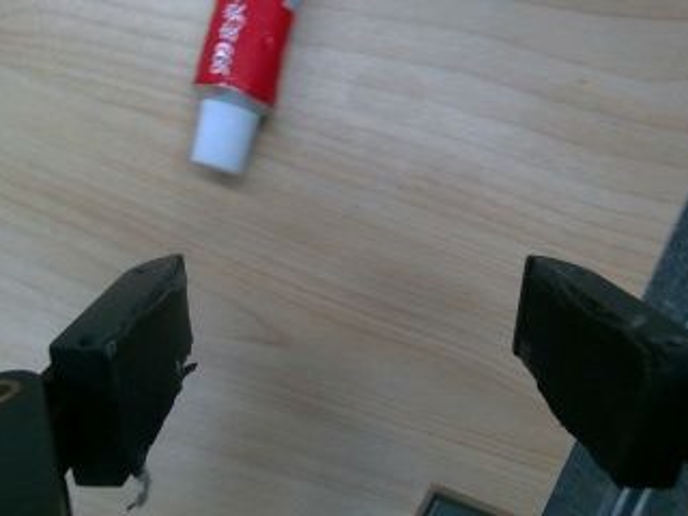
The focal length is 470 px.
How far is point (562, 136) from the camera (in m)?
0.14
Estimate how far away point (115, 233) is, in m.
0.13
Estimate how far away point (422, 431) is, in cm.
14.7
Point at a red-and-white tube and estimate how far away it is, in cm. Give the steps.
Position in the image: (237, 72)
Edges: (199, 70), (276, 90)
Span in the image = sqrt((276 - 199)**2 + (90 - 70)**2) = 80 px
Real span ~ 1.9 cm
Distance = focal length * real span / span in the image = 470 * 1.9 / 80 = 11.2 cm
